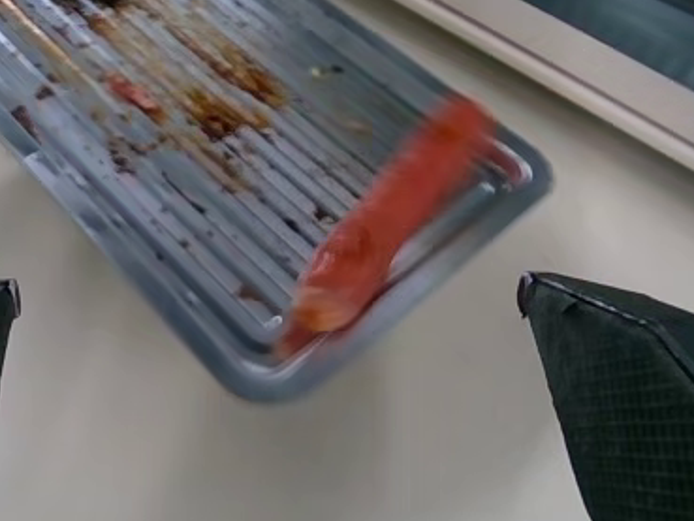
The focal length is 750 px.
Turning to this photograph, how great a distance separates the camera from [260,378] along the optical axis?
0.186 metres

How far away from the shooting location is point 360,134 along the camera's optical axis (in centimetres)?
25.6

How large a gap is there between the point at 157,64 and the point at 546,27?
0.612 feet

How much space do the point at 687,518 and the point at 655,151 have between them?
0.292m

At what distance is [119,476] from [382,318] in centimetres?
8.3

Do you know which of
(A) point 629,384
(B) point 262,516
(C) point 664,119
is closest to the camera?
(A) point 629,384

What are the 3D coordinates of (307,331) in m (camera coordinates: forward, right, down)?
(0.197, -0.011, 0.019)

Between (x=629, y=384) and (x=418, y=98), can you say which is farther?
(x=418, y=98)

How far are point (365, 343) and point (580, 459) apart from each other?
0.341 feet

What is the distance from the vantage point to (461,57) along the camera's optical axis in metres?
0.378

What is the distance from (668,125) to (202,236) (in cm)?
21.7

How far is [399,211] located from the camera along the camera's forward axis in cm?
21.5

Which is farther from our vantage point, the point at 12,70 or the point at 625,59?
the point at 625,59

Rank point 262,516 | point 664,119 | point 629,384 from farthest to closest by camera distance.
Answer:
point 664,119 → point 262,516 → point 629,384

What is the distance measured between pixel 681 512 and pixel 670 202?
264 millimetres

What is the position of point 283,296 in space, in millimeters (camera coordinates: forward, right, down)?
(208, -18, 10)

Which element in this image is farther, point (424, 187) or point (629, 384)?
point (424, 187)

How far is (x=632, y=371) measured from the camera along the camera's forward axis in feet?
0.267

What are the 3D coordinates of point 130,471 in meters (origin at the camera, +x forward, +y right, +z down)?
(0.199, -0.059, 0.058)

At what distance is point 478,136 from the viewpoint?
0.241 metres

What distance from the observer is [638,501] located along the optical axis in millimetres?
81

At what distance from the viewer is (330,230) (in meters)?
0.225

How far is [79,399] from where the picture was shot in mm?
211
